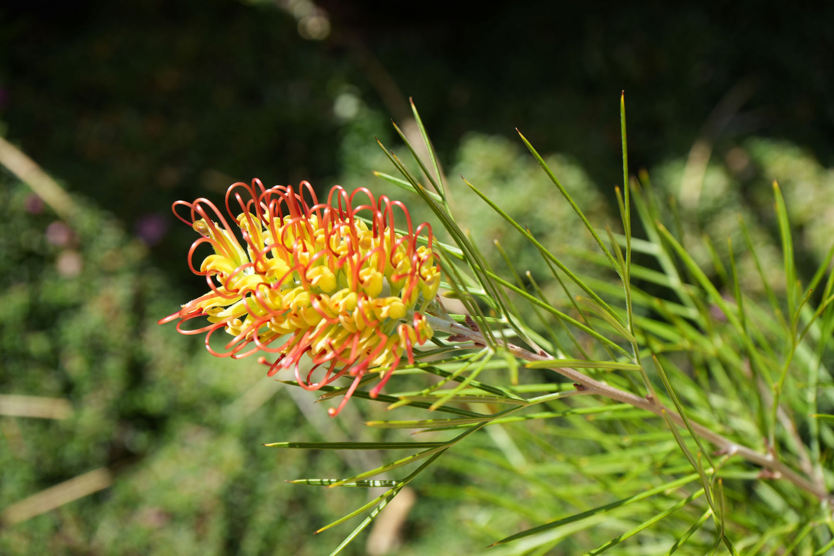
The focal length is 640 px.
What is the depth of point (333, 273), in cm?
20.1
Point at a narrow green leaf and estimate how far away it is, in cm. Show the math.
Location: (601, 508)
Edge pixels: (492, 545), (697, 477)
Apparent size = √((697 - 492)² + (545 - 477)²) = 216 px
True size ≈ 8.0 cm
Distance from the camera = focal length × true size / apparent size = 640 × 8.0 / 216 = 23.7 cm
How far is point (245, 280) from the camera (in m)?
0.201
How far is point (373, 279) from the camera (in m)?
0.197
